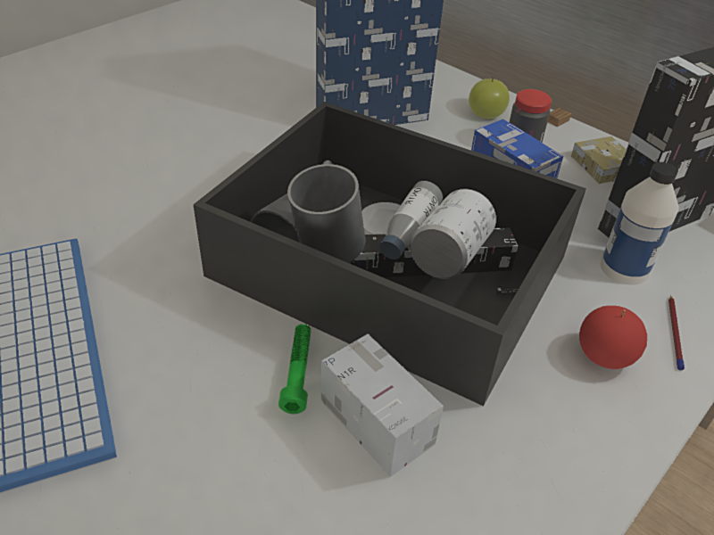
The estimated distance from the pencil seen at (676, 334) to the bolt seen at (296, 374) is 47.7 cm.
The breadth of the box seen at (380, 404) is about 9.1 cm.
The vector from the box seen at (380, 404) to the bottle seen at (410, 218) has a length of 28.0 cm.
